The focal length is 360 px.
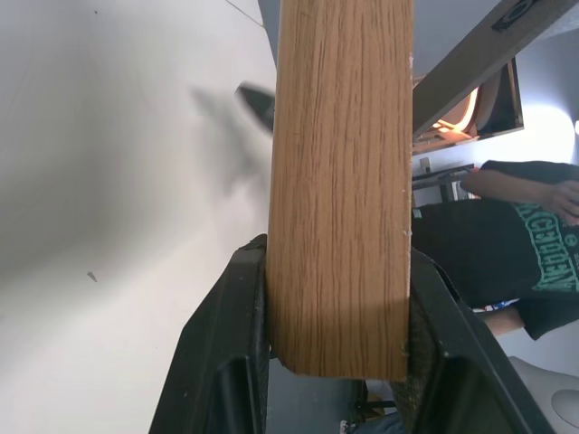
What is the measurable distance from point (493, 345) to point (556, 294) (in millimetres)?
1066

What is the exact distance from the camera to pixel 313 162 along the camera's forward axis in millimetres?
72

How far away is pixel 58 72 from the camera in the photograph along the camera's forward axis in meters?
0.18

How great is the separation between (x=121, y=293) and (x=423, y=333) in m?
0.18

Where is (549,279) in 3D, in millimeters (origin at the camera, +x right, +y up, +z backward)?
(657, -156, -881)

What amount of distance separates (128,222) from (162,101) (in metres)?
0.10

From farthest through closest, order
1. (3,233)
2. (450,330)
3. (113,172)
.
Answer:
1. (113,172)
2. (3,233)
3. (450,330)

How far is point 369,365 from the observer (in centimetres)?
6.9

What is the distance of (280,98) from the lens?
79 mm

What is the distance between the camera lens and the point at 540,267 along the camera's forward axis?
2.893 feet

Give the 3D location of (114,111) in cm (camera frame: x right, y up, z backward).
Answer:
(-10.9, 6.7, -21.9)

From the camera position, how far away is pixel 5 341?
5.42 inches

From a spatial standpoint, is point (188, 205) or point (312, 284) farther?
point (188, 205)

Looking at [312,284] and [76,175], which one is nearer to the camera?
[312,284]

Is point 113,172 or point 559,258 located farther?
point 559,258

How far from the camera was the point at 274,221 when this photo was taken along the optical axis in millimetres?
75

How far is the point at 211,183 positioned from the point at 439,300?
0.27 meters

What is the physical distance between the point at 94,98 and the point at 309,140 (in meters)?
0.18

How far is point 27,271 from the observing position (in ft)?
0.49

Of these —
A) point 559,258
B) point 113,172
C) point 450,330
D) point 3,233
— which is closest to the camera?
point 450,330

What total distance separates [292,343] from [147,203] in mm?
193

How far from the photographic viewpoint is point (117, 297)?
0.20 m

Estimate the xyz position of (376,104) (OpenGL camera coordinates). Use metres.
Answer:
(0.018, 0.024, -0.073)
